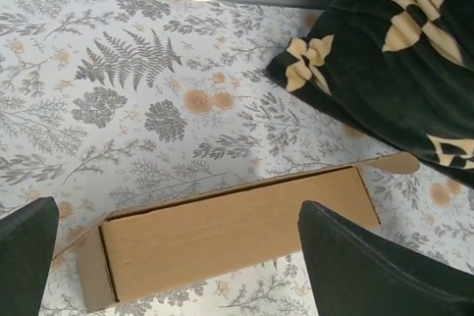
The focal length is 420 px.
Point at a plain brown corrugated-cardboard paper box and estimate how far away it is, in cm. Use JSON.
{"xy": [174, 243], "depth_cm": 32.7}
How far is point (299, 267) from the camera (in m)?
0.558
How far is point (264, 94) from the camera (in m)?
0.644
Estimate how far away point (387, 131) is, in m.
0.653
